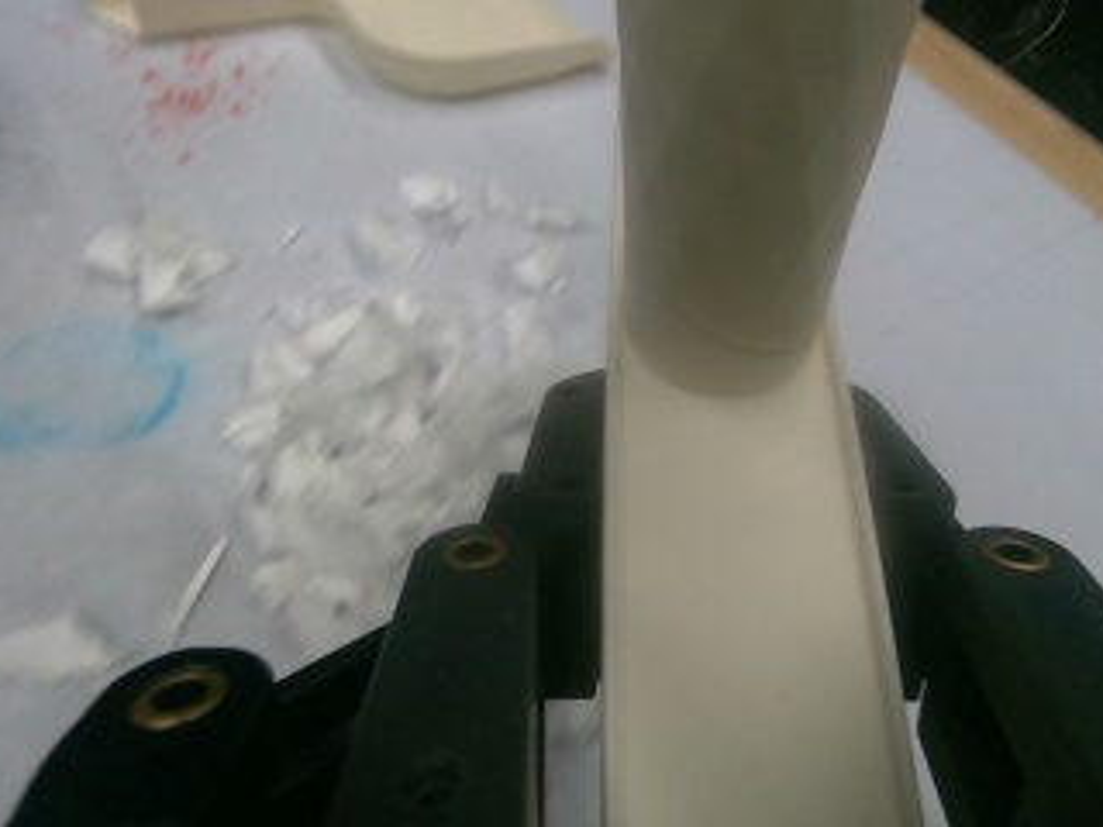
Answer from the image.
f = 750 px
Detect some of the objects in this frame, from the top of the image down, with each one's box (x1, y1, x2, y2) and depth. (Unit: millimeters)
1. beige plastic object: [603, 0, 920, 827]; 88 mm
2. crumpled white paper piece: [396, 172, 469, 241]; 268 mm
3. crumpled white paper piece: [483, 179, 520, 221]; 274 mm
4. crumpled white paper piece: [527, 207, 589, 234]; 273 mm
5. crumpled white paper piece: [348, 210, 427, 276]; 251 mm
6. crumpled white paper piece: [83, 214, 234, 317]; 230 mm
7. crumpled white paper piece: [507, 238, 572, 293]; 260 mm

